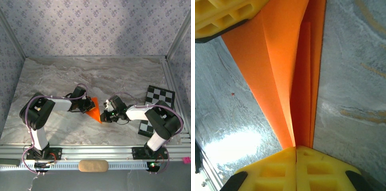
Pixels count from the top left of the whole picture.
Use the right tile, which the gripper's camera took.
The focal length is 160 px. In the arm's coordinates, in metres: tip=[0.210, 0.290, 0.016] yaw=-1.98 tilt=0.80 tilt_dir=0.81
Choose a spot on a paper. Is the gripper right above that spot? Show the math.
Paper: pixel (286, 71)
Going straight down, the gripper lands at: (299, 152)
Offset right in the picture: about -0.003 m
Offset up in the picture: about 0.050 m
Picture right, in the arm's axes = (cos(yaw), sin(yaw)) = (cos(-1.98), sin(-1.98)) = (-0.398, -0.917)
Picture up, in the arm's axes = (-sin(yaw), cos(yaw)) = (0.917, -0.398)
Move = offset right * picture right + offset up * picture up = -0.003 * (-0.398, -0.917) + 0.050 * (0.917, -0.398) = (0.047, -0.017) m
Goal = tip + move = (0.210, 0.290) + (0.047, -0.017) = (0.257, 0.273) m
Length of the move = sqrt(0.047^2 + (-0.017)^2) = 0.050 m
Lined up (within 0.02 m)? 0.050 >= 0.02, so no
